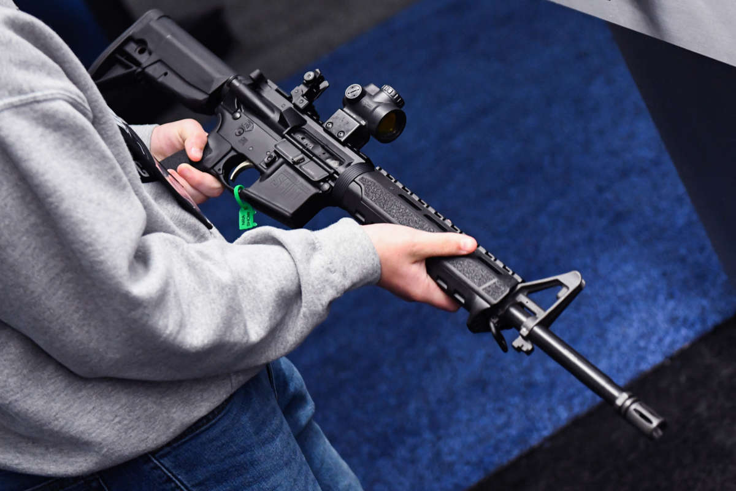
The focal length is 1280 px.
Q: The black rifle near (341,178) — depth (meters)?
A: 1.439 m.
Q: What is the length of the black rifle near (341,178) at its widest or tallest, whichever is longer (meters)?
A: 0.770 m.
